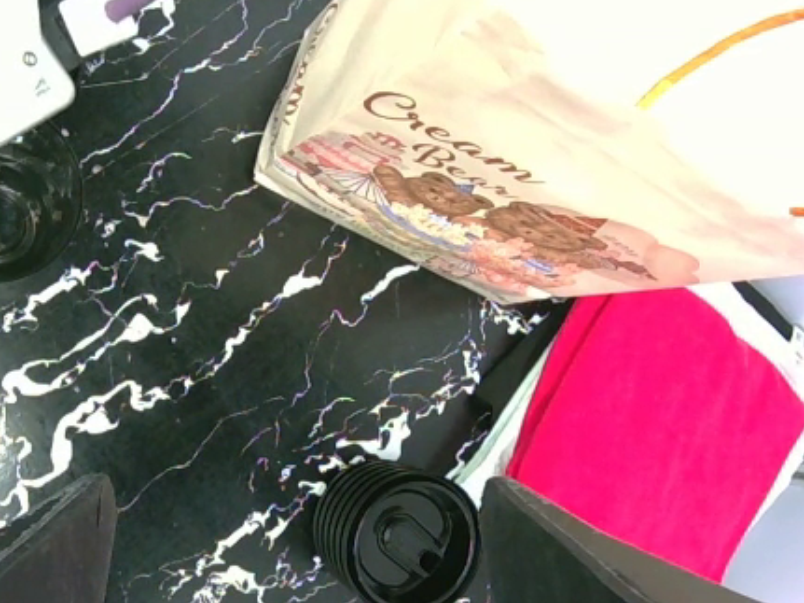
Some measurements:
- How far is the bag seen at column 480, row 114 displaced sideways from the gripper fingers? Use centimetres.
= 7.1 right
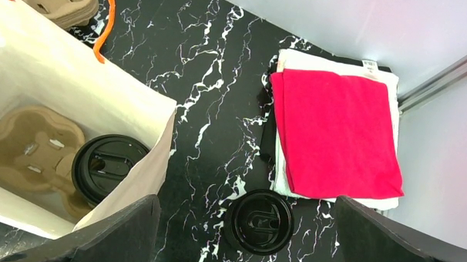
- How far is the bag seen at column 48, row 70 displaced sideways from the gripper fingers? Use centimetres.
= 18.6 left
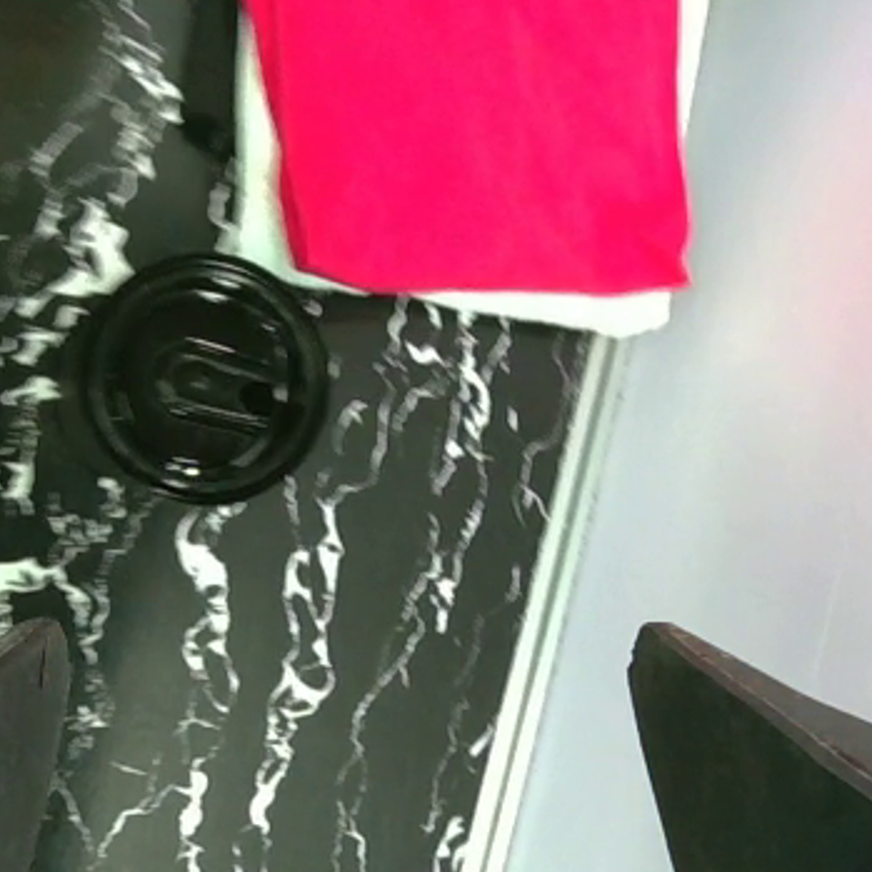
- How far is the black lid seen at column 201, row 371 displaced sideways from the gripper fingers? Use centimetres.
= 5.6 left
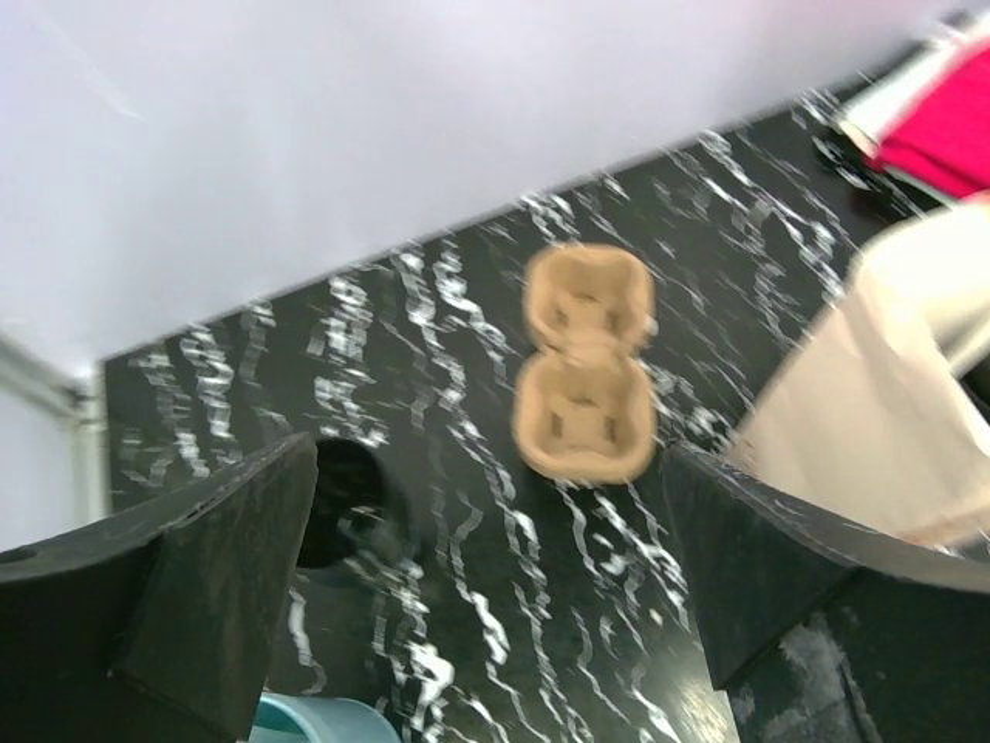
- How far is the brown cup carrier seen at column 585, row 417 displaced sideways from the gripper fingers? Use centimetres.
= 7.5 right
